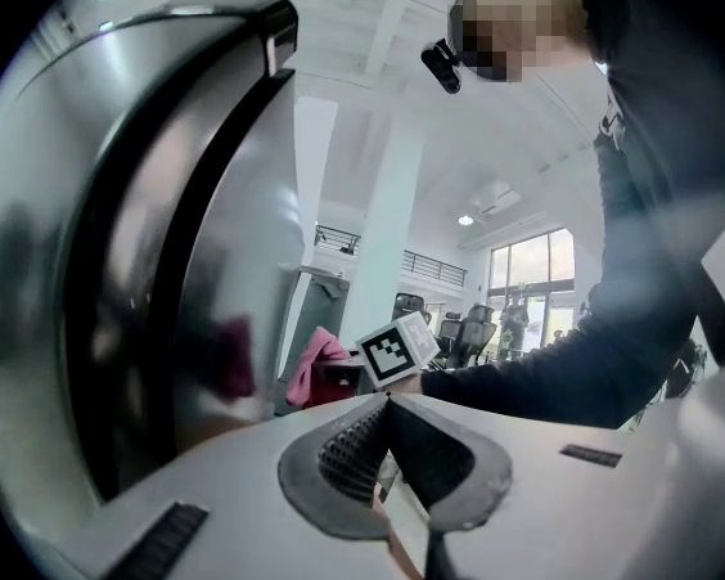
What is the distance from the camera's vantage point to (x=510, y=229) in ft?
16.296

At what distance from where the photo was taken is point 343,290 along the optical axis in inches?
52.74

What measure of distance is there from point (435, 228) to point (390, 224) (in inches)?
252.78

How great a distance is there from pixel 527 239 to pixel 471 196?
2427 mm

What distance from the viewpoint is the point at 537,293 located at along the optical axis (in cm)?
425.9

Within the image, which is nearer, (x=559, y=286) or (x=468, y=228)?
(x=559, y=286)

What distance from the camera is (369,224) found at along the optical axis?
93.9 centimetres

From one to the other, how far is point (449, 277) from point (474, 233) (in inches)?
74.42

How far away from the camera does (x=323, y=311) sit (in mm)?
1310

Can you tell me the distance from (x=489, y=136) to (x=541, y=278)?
5065mm

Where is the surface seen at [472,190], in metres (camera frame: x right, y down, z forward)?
(3.025, -2.846, 4.630)

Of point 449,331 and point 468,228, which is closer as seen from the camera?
point 449,331

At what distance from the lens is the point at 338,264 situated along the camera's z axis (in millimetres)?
6528

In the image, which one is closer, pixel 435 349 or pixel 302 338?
pixel 435 349

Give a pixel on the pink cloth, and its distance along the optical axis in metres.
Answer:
(311, 359), 0.295 metres

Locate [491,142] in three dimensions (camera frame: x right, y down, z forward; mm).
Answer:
(1111, -1354, 1271)

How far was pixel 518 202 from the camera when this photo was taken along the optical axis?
14.350ft

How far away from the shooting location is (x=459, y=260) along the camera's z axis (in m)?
6.889
